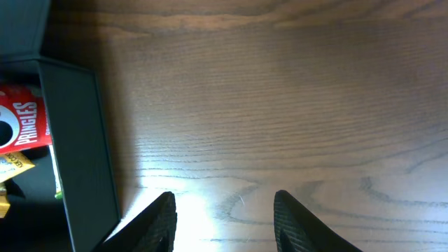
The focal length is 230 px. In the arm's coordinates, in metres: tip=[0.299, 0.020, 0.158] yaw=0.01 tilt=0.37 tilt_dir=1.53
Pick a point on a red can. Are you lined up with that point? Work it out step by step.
Red can: pixel (24, 122)
Where the gripper would land: (219, 145)
Gap right in the picture ≈ -0.175 m
Gap up in the picture ≈ 0.030 m
Picture right, in the arm's axes = (cos(yaw), sin(yaw)) = (cos(0.01), sin(0.01)) = (1.000, 0.010)
Picture up, in the arm's axes = (-sin(yaw), cos(yaw)) = (-0.010, 1.000)
Move = gap right × picture right + gap up × picture up = -0.175 × (1.000, 0.010) + 0.030 × (-0.010, 1.000) = (-0.175, 0.028) m
Goal = tip + move = (0.299, 0.020) + (-0.175, 0.028) = (0.124, 0.048) m
Distance to move = √((-0.175)² + 0.028²) = 0.177 m
Lined up (within 0.02 m)? 0.177 ≥ 0.02, so no
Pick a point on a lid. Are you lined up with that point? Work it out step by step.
Lid: pixel (24, 13)
Where the gripper would land: (219, 145)
Gap right in the picture ≈ -0.165 m
Gap up in the picture ≈ 0.121 m
Picture right, in the arm's axes = (cos(yaw), sin(yaw)) = (cos(0.01), sin(0.01)) = (1.000, 0.010)
Picture up, in the arm's axes = (-sin(yaw), cos(yaw)) = (-0.010, 1.000)
Move = gap right × picture right + gap up × picture up = -0.165 × (1.000, 0.010) + 0.121 × (-0.010, 1.000) = (-0.166, 0.119) m
Goal = tip + move = (0.299, 0.020) + (-0.166, 0.119) = (0.133, 0.139) m
Distance to move = √((-0.166)² + 0.119²) = 0.204 m
Lined up (within 0.02 m)? 0.204 ≥ 0.02, so no
